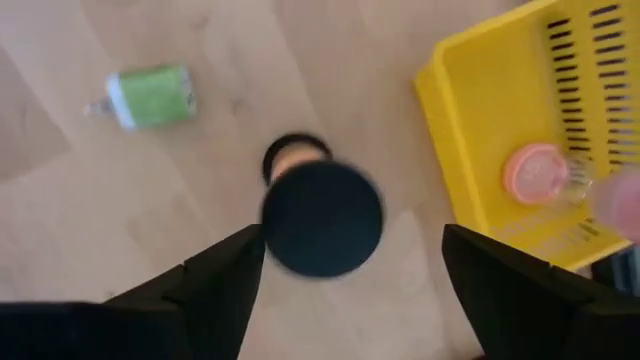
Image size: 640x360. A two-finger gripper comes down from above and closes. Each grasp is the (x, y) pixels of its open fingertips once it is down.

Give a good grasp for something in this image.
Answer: [[146, 54], [159, 137]]

